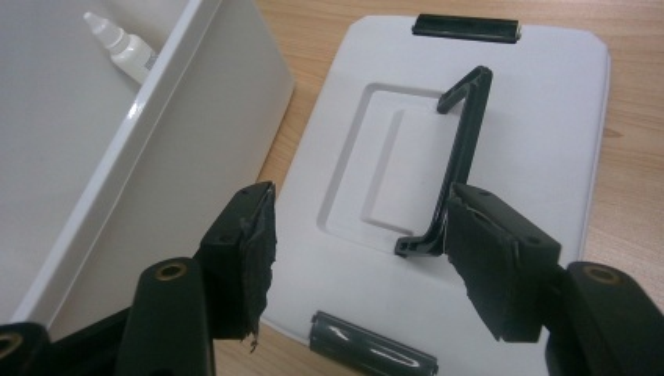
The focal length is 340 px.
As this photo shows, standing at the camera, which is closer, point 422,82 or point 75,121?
point 422,82

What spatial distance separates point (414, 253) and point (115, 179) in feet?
0.468

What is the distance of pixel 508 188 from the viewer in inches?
7.54

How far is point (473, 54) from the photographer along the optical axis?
0.224 metres

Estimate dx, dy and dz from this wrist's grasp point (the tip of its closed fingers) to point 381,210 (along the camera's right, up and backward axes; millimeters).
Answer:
(22, -8, -96)

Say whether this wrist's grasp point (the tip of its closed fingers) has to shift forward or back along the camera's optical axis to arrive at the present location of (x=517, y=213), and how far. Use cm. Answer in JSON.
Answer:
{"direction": "back", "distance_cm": 3.0}

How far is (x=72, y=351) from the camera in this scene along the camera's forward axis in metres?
0.062

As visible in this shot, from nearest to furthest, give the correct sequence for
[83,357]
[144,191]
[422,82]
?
[83,357], [144,191], [422,82]

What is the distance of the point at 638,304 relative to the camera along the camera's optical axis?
0.061 meters

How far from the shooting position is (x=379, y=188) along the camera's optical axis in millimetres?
214

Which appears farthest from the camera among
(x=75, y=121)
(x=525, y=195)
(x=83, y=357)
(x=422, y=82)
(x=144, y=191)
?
(x=75, y=121)

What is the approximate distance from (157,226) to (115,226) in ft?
0.088

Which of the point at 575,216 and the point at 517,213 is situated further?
the point at 575,216

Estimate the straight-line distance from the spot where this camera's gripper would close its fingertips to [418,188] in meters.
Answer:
0.104

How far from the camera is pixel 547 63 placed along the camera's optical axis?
0.685 feet

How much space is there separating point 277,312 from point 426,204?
110 mm

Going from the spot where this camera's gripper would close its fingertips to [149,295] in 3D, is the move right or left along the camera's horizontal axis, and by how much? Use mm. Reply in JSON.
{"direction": "left", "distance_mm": 43}

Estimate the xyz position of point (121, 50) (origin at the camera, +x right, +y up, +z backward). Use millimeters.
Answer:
(-171, 111, -274)

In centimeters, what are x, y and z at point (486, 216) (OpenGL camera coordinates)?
(3.8, -0.7, -8.4)

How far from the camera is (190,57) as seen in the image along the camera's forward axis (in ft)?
0.533

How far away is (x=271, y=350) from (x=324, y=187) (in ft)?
0.374

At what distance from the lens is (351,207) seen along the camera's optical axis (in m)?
0.215

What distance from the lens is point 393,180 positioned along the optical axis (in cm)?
21.3

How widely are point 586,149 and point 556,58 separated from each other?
62 mm

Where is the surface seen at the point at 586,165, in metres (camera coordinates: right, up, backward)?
(0.140, 0.012, -0.185)

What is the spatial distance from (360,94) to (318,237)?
103 mm

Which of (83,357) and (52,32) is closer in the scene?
(83,357)
